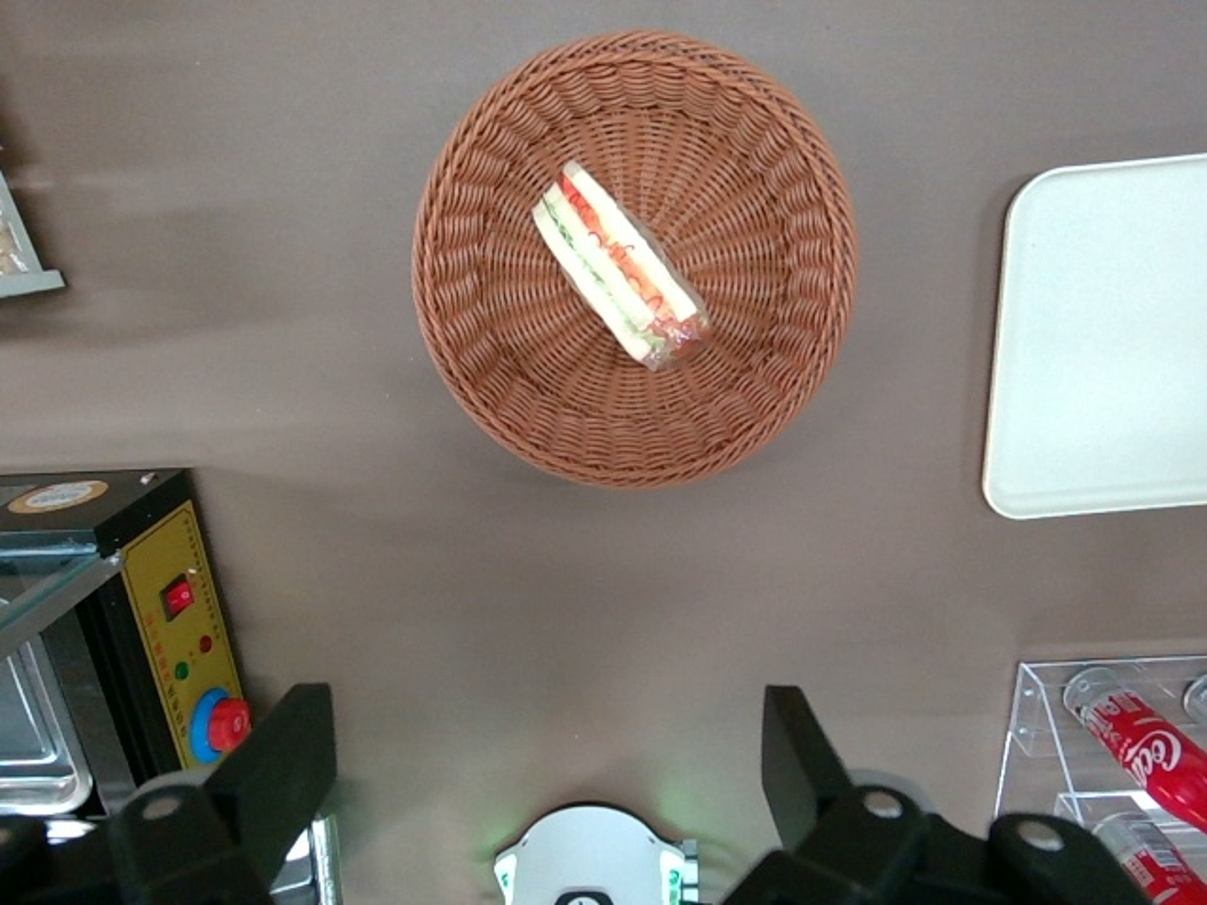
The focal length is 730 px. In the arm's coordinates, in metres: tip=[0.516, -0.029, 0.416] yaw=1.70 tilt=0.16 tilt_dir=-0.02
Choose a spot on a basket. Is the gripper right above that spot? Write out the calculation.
Basket: pixel (755, 361)
Spot straight below the gripper: (601, 362)
Offset right in the picture ≈ 0.113 m
Offset up in the picture ≈ 0.001 m
Picture right, in the arm's axes = (cos(yaw), sin(yaw)) = (cos(1.70), sin(1.70)) = (-0.129, 0.992)
Picture up, in the arm's axes = (-sin(yaw), cos(yaw)) = (-0.992, -0.129)
Move = offset right × picture right + offset up × picture up = 0.113 × (-0.129, 0.992) + 0.001 × (-0.992, -0.129) = (-0.016, 0.112) m
Goal = tip + move = (0.516, -0.029) + (-0.016, 0.112) = (0.500, 0.083) m
Length of the move = √((-0.016)² + 0.112²) = 0.113 m
Lined up (within 0.02 m)? 0.113 ≥ 0.02, so no
